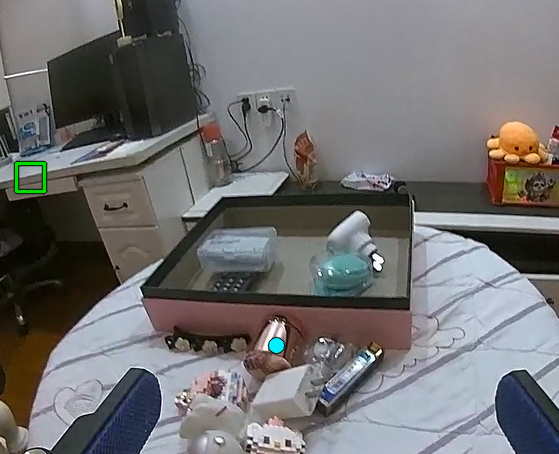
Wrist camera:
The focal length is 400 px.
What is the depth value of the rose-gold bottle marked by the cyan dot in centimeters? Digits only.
33.9
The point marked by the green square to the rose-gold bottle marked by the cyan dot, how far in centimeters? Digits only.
155.4
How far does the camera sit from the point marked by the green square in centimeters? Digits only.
144.3
